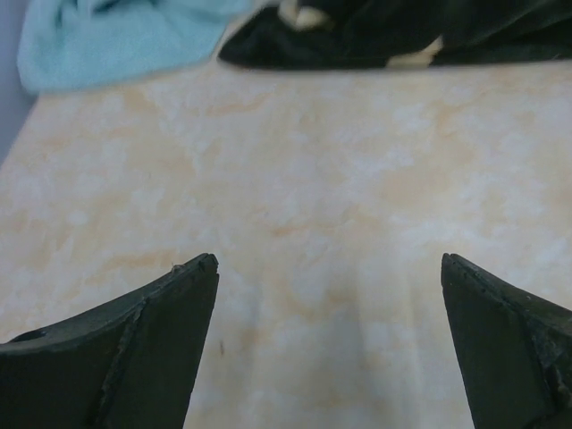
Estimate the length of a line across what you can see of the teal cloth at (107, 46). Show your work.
Physical span ≈ 19.1 cm
Edge pixels: (19, 46), (214, 46)
Span in the image = 214 − 19 = 195 px
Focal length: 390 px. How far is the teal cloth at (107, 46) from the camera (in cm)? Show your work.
Depth = focal length × physical span / span in the image = 390 × 19.1 / 195 = 38.2 cm
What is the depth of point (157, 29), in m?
0.382
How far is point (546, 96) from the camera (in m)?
0.299
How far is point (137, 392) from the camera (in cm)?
8.9
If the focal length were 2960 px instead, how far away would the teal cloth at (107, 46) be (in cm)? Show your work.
Depth = focal length × physical span / span in the image = 2960 × 19.1 / 195 = 289.9 cm
